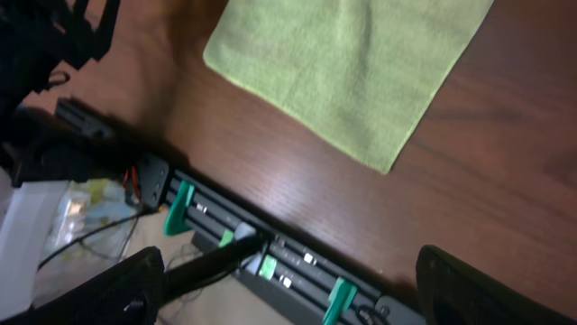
### In the wrist view, how should the gripper be shifted to sit in line with the cloth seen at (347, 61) in centimetres? Use signs: + is right and down.
(7, -4)

### How far does the TCP still need to travel forward to reach the level of the cloth in centimetres?
27

